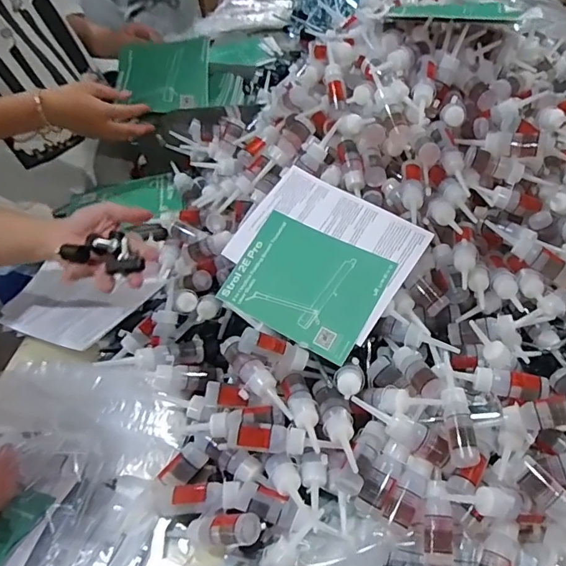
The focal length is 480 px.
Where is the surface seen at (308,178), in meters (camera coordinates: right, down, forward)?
(0.035, -0.127, 0.595)

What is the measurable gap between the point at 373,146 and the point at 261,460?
38.8 centimetres

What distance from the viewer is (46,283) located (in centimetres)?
80.0

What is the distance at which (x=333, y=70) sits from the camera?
0.665 meters

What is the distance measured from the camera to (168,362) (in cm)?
55.9

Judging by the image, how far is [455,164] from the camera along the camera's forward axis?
0.556 m

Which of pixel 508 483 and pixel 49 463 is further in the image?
pixel 49 463

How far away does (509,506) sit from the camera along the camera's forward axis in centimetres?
36.9

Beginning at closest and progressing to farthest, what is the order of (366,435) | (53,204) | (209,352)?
(366,435) < (209,352) < (53,204)

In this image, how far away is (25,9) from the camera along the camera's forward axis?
0.859 meters

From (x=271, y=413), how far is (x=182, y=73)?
59.6 cm

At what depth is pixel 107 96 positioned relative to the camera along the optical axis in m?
0.820

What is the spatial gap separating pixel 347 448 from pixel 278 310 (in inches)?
6.79

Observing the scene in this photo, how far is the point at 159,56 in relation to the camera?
0.851 m

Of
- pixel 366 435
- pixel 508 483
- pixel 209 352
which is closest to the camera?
pixel 508 483

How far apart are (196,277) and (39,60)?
48.5cm

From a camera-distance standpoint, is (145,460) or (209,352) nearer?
(145,460)

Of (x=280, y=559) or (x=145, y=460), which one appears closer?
(x=280, y=559)

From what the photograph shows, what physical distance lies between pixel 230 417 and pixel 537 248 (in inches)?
14.54

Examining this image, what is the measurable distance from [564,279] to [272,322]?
32.5 cm

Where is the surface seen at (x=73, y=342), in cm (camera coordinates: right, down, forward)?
(-24.8, 7.5, 64.0)

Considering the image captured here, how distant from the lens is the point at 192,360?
574 millimetres

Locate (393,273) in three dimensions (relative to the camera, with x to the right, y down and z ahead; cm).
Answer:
(11.9, -0.9, 49.9)
